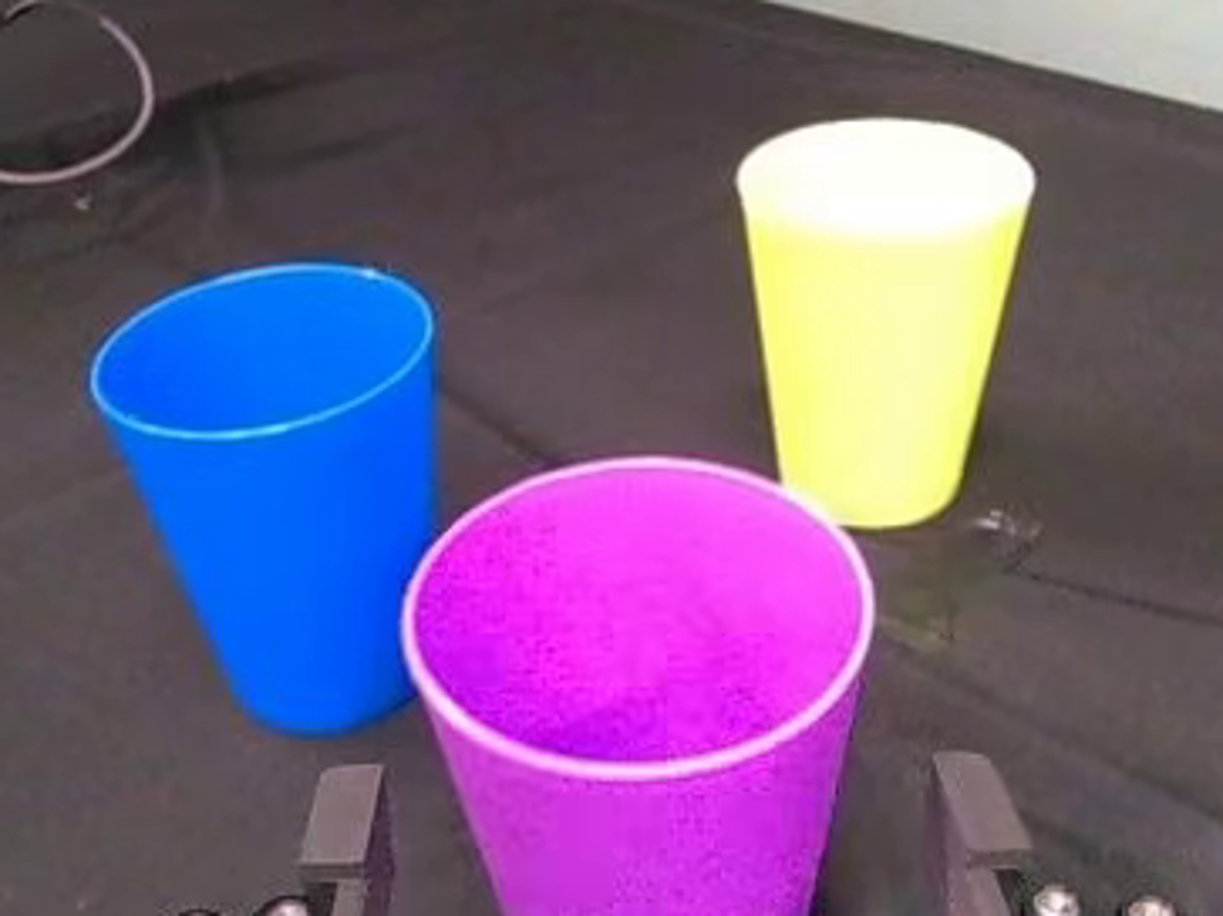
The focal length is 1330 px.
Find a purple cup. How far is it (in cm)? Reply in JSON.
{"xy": [638, 634], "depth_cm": 22.0}
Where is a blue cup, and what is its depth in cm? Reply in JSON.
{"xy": [271, 395], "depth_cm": 28.5}
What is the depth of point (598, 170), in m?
0.51
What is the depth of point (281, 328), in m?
0.28
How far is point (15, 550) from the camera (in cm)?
33.4
